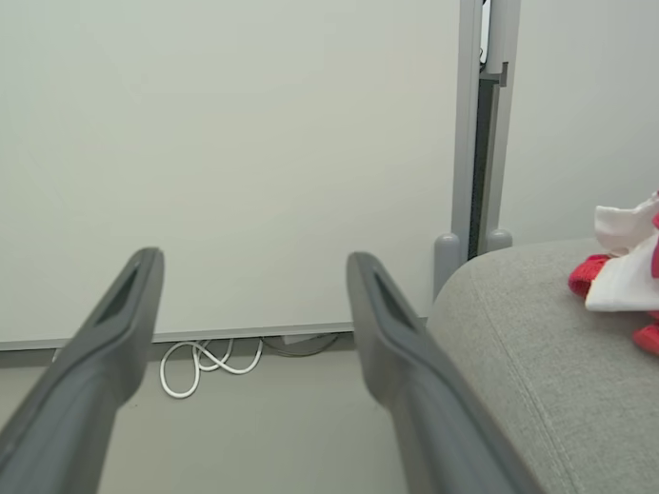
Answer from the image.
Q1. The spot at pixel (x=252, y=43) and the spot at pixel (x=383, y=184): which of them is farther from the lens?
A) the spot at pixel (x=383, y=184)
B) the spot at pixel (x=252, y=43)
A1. A

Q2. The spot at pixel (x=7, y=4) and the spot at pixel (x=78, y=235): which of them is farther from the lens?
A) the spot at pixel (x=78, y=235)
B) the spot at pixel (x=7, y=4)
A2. A

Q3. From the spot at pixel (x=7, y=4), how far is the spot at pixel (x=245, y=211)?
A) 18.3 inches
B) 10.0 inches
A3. A

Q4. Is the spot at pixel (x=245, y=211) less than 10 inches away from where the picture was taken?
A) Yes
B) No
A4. B

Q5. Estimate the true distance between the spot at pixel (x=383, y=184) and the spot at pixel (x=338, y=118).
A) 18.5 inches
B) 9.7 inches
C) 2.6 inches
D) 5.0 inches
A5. D

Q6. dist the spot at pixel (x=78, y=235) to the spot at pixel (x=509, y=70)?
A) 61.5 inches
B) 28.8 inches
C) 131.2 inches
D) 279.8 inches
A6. B

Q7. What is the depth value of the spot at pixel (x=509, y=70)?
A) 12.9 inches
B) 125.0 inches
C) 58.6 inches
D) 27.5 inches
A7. D

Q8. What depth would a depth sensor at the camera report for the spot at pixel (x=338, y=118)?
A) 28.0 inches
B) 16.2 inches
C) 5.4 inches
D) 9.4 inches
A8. A

